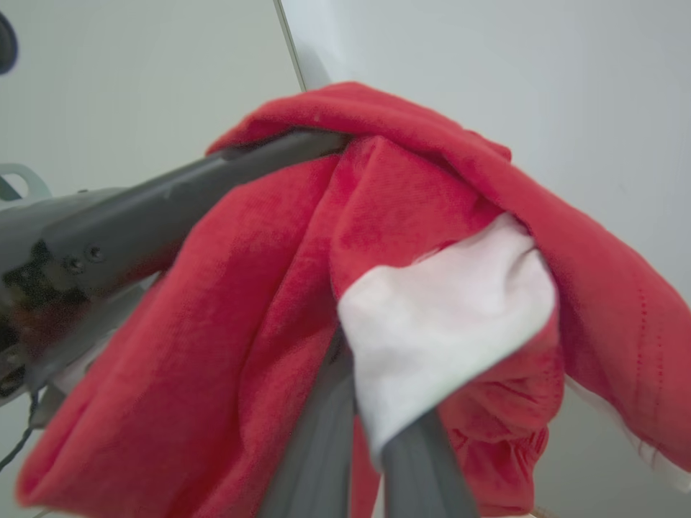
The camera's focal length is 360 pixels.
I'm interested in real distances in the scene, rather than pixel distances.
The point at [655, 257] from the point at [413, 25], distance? 51.9 centimeters
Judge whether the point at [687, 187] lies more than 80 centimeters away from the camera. No
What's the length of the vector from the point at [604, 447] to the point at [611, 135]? 50.4 centimeters
